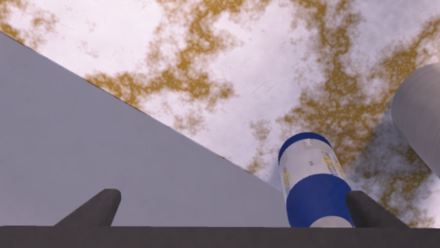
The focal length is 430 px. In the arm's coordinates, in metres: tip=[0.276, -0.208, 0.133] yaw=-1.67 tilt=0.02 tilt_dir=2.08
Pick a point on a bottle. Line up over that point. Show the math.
Bottle: pixel (313, 183)
Spot straight below the gripper: (239, 52)
Offset right in the image ≈ 0.050 m
Offset up in the image ≈ -0.067 m
Image right, in the arm's axes = (cos(yaw), sin(yaw)) = (cos(-1.67), sin(-1.67)) = (-0.099, -0.995)
Image up, in the arm's axes = (-sin(yaw), cos(yaw)) = (0.995, -0.099)
Move = offset right × image right + offset up × image up = 0.050 × (-0.099, -0.995) + (-0.067) × (0.995, -0.099) = (-0.072, -0.043) m
Goal = tip + move = (0.276, -0.208) + (-0.072, -0.043) = (0.204, -0.251) m
Length of the move = √((-0.072)² + (-0.043)²) = 0.084 m
Lined up already (within 0.02 m)? 0.084 ≥ 0.02, so no
